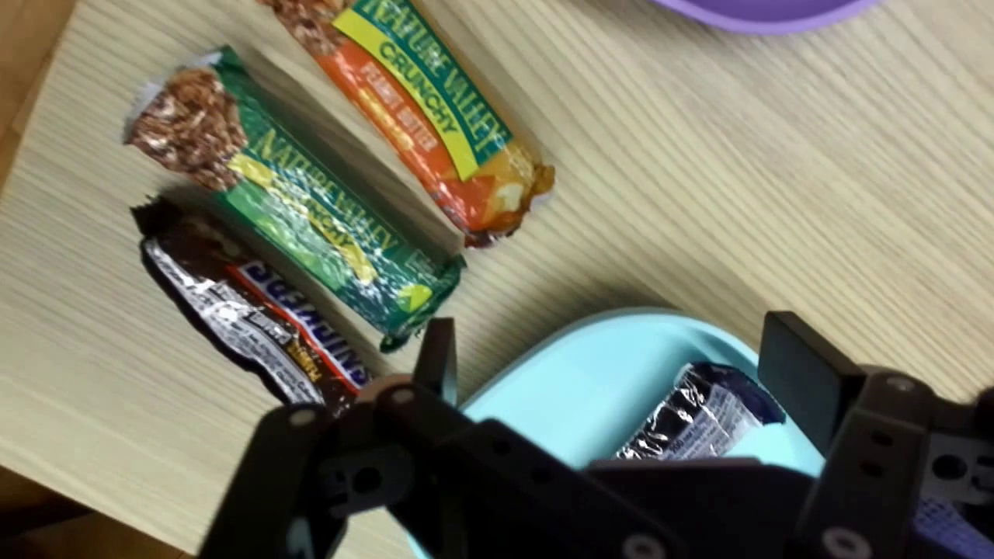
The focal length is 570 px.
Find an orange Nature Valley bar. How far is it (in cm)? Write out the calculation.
Location: (370, 39)
Opposite edges: (375, 125), (458, 55)
Span in the image = √((458 − 375)² + (125 − 55)²) = 109 px
True span ≈ 3.7 cm
Distance from the camera = focal length × true span / span in the image = 570 × 3.7 / 109 = 19.3 cm
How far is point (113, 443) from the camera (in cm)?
28.4
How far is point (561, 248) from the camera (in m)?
0.24
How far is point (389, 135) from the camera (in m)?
0.20
